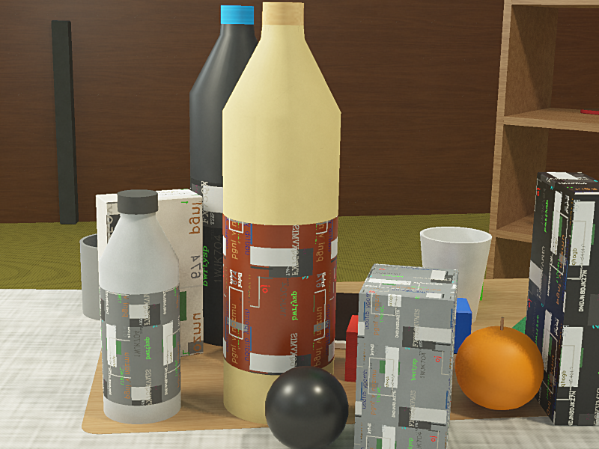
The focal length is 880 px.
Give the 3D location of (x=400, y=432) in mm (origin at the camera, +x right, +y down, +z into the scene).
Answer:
(69, 142, 603)

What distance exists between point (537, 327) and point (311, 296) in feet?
0.654

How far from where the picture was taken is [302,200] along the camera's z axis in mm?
632

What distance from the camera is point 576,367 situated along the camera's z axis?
0.664 meters

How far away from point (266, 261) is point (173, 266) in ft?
0.236

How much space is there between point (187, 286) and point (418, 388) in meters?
0.270

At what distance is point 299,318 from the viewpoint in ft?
2.139

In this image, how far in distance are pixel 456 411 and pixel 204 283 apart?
0.264m

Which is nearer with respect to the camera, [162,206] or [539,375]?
[539,375]

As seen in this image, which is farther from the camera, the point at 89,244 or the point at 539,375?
the point at 89,244

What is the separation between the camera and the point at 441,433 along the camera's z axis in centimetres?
59.7

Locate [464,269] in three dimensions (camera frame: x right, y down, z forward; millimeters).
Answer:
(164, 44, 876)

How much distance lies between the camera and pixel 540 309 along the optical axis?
0.710 metres

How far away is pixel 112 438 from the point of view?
2.109 ft

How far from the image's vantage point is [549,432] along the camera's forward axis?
66.3 centimetres

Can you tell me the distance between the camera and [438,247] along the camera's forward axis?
34.47 inches

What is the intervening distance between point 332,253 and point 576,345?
19.5cm

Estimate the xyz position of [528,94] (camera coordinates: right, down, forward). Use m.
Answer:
(0.489, -0.278, 1.886)

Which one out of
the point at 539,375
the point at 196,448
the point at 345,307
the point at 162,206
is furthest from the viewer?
the point at 345,307

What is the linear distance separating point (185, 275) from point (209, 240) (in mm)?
44

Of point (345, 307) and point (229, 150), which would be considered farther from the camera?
point (345, 307)

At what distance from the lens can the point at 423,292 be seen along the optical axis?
590mm

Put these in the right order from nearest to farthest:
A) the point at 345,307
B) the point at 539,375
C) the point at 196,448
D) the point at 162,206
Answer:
the point at 196,448 < the point at 539,375 < the point at 162,206 < the point at 345,307
